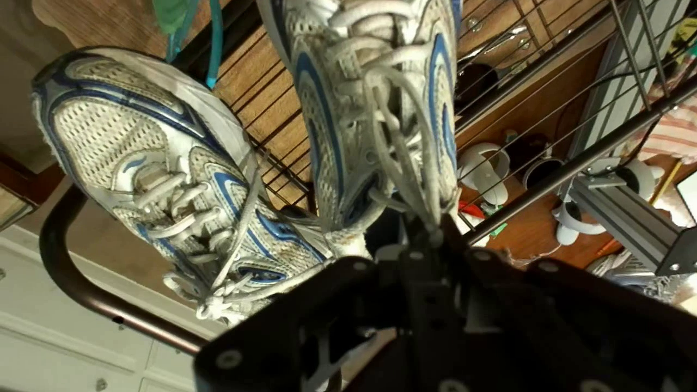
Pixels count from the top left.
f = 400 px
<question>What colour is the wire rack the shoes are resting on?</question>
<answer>Dark brown or black.</answer>
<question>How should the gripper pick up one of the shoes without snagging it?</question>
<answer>Grip the shoe's body, keeping clear of loose laces.</answer>
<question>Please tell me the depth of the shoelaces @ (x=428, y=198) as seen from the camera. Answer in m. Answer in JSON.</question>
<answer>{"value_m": 0.154}</answer>
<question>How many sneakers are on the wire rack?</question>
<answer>There are two sneakers on the rack.</answer>
